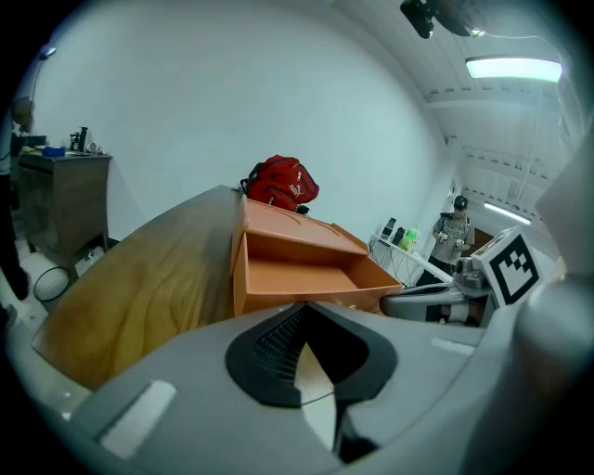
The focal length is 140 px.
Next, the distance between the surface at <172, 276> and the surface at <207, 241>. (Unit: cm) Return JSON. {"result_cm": 9.9}
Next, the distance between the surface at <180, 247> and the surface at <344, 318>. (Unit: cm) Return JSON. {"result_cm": 22.3}
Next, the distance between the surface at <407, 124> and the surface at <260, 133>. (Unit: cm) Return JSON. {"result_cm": 154.8}
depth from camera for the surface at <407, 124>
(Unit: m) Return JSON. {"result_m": 1.031}
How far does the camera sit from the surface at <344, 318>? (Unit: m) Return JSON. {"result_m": 0.077}
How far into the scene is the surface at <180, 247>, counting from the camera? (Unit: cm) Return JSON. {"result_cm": 16.8}
